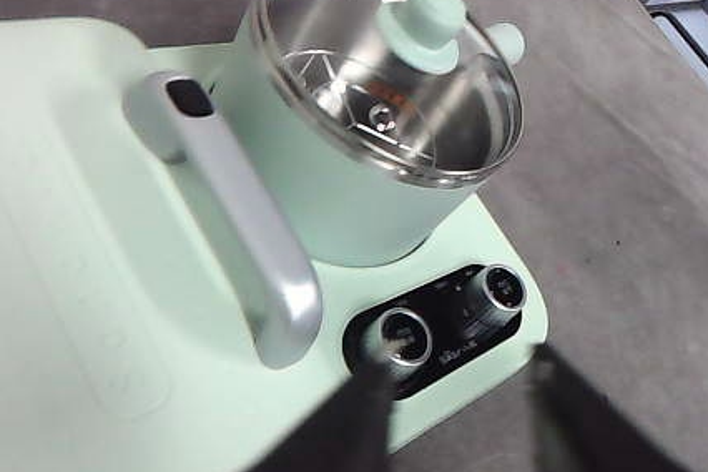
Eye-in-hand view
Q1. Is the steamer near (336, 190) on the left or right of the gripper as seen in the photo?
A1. left

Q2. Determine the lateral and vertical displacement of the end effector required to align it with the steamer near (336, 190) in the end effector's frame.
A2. 0.063 meters left / 0.058 meters down

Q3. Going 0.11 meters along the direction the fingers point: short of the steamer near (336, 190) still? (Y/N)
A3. Y

